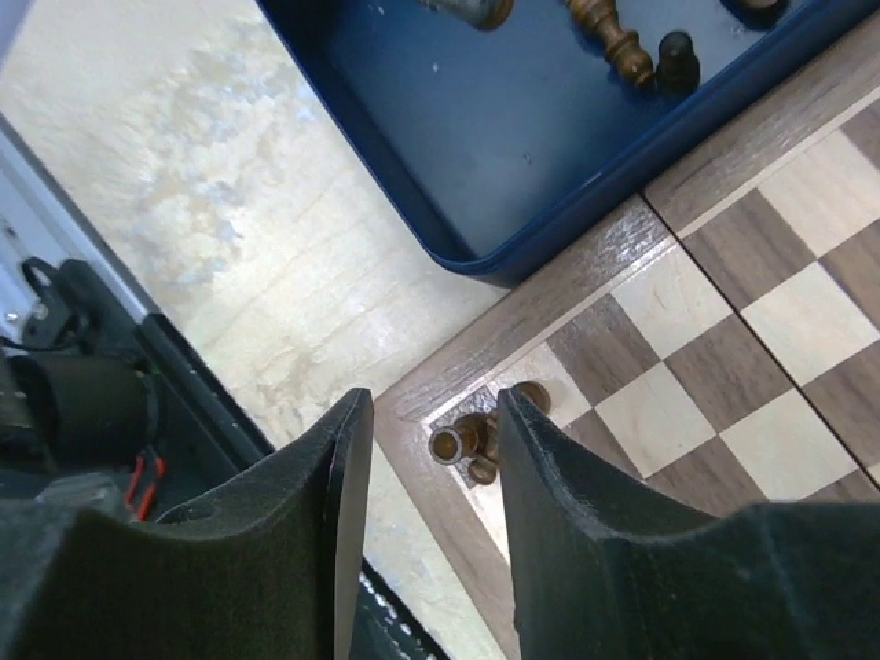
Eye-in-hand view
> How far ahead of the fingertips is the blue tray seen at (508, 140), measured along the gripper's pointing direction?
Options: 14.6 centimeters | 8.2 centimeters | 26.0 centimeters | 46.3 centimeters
14.6 centimeters
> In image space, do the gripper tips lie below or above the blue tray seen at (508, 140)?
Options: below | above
below
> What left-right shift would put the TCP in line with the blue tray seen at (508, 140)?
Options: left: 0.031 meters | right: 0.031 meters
right: 0.031 meters
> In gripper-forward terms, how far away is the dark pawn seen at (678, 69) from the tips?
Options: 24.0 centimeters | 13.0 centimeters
13.0 centimeters
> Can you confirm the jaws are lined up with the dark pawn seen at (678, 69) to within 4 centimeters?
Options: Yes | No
No
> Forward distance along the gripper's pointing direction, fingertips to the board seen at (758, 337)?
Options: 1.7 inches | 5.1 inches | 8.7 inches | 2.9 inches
1.7 inches
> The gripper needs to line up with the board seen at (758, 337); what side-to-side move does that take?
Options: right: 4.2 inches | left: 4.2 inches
right: 4.2 inches
